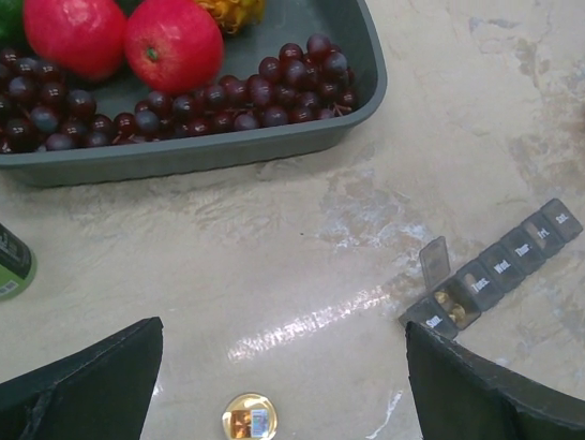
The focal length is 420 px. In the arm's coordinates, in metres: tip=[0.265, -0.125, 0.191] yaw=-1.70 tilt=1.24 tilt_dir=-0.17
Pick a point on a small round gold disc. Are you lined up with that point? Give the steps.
Small round gold disc: at (250, 420)
Where the gripper would land if it went straight down: (263, 385)
Gap right in the picture ≈ -0.009 m
Gap up in the picture ≈ -0.024 m
Picture right, in the arm's axes = (cos(yaw), sin(yaw)) = (cos(-1.70), sin(-1.70)) = (-0.129, -0.992)
Picture up, in the arm's axes = (-sin(yaw), cos(yaw)) = (0.992, -0.129)
Move = gap right × picture right + gap up × picture up = -0.009 × (-0.129, -0.992) + (-0.024) × (0.992, -0.129) = (-0.023, 0.012) m
New position = tip + move = (0.265, -0.125) + (-0.023, 0.012) = (0.242, -0.113) m
Distance to move = √((-0.023)² + 0.012²) = 0.026 m
Lined up (within 0.02 m)? 0.026 ≥ 0.02, so no
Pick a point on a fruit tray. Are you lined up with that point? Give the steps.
Fruit tray: at (224, 156)
Where the gripper would land if it went straight down: (263, 385)
Gap right in the picture ≈ -0.040 m
Gap up in the picture ≈ 0.177 m
Picture right, in the arm's axes = (cos(yaw), sin(yaw)) = (cos(-1.70), sin(-1.70)) = (-0.129, -0.992)
Picture up, in the arm's axes = (-sin(yaw), cos(yaw)) = (0.992, -0.129)
Move = gap right × picture right + gap up × picture up = -0.040 × (-0.129, -0.992) + 0.177 × (0.992, -0.129) = (0.181, 0.017) m
New position = tip + move = (0.265, -0.125) + (0.181, 0.017) = (0.446, -0.108) m
Distance to move = √(0.181² + 0.017²) = 0.182 m
Lined up (within 0.02 m)? 0.182 ≥ 0.02, so no
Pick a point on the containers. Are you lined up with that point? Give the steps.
Containers: at (503, 263)
Where the gripper would land if it went straight down: (263, 385)
Gap right in the picture ≈ 0.199 m
Gap up in the picture ≈ 0.099 m
Picture right, in the arm's axes = (cos(yaw), sin(yaw)) = (cos(-1.70), sin(-1.70)) = (-0.129, -0.992)
Picture up, in the arm's axes = (-sin(yaw), cos(yaw)) = (0.992, -0.129)
Move = gap right × picture right + gap up × picture up = 0.199 × (-0.129, -0.992) + 0.099 × (0.992, -0.129) = (0.073, -0.210) m
New position = tip + move = (0.265, -0.125) + (0.073, -0.210) = (0.338, -0.335) m
Distance to move = √(0.073² + (-0.210)²) = 0.222 m
Lined up (within 0.02 m)? 0.222 ≥ 0.02, so no
